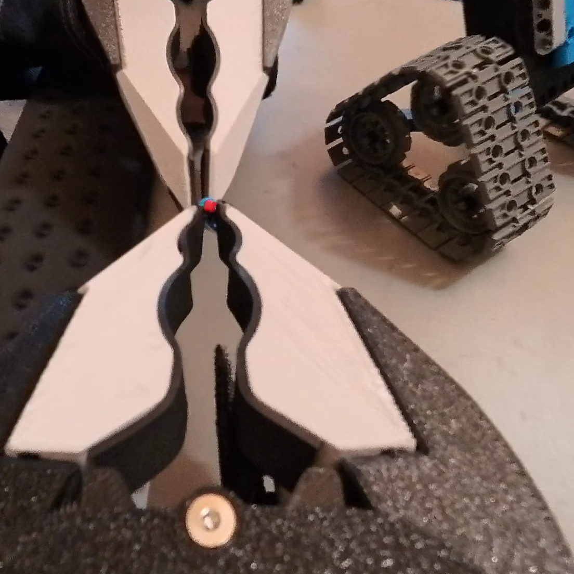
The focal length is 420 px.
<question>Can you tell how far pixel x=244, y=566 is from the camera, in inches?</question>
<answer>2.0 inches from the camera.</answer>
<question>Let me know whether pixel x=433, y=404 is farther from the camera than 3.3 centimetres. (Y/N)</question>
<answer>Y.</answer>
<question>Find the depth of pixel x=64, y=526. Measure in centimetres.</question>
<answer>Looks like 5.0 centimetres.</answer>
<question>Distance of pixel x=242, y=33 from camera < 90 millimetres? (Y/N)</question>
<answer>N.</answer>
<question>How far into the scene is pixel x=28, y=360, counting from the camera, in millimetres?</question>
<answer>Somewhere near 72 millimetres.</answer>
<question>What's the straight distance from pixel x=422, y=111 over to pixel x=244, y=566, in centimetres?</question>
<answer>I get 20.6 centimetres.</answer>
